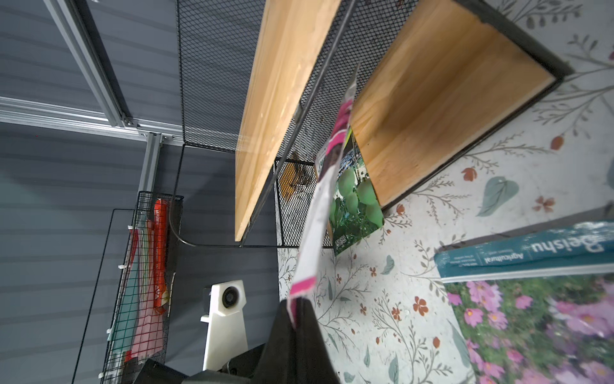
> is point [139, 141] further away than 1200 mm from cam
nope
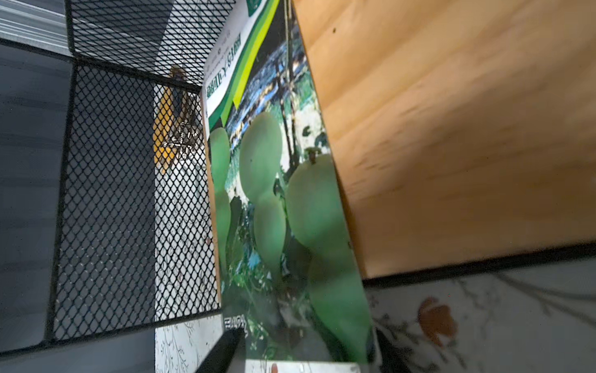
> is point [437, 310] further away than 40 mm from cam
yep
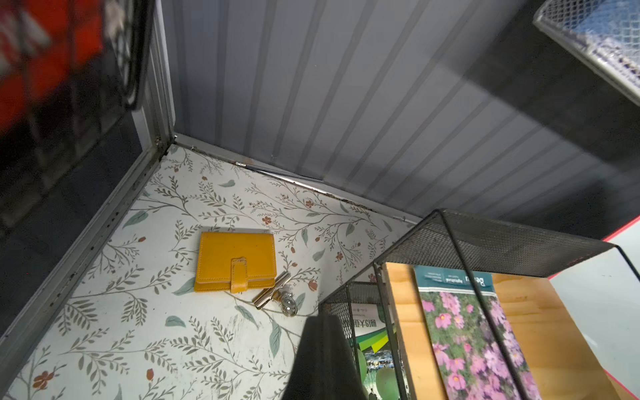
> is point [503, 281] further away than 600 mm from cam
nope
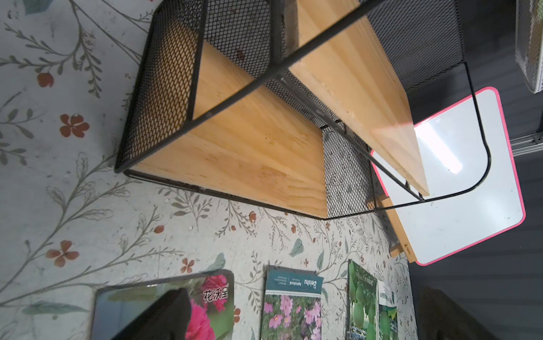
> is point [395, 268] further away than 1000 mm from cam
nope
